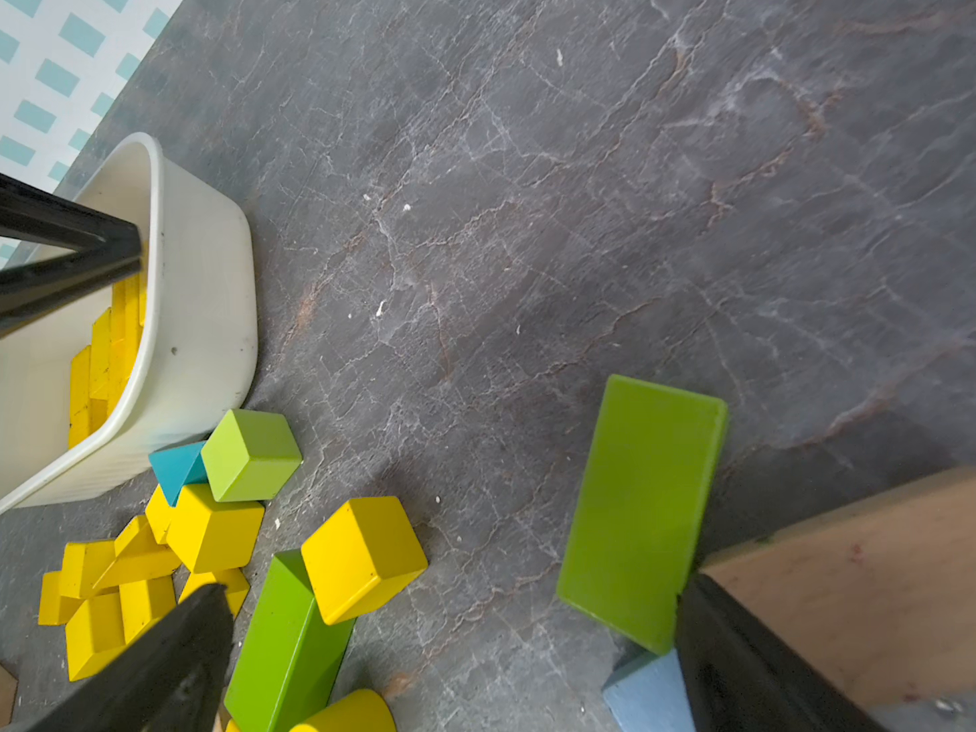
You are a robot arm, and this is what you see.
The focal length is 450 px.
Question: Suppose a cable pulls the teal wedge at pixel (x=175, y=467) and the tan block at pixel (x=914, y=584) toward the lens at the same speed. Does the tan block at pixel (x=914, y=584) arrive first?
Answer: yes

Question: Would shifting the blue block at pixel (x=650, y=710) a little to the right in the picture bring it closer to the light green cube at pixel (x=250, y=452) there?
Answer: no

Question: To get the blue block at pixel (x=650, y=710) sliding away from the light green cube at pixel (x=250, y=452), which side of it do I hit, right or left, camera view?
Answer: left

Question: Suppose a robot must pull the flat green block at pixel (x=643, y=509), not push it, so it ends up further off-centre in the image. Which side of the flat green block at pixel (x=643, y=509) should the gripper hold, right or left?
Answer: right

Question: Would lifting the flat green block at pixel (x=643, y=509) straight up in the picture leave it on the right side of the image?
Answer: yes

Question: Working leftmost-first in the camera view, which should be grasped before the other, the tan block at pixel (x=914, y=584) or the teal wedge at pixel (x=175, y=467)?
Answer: the teal wedge

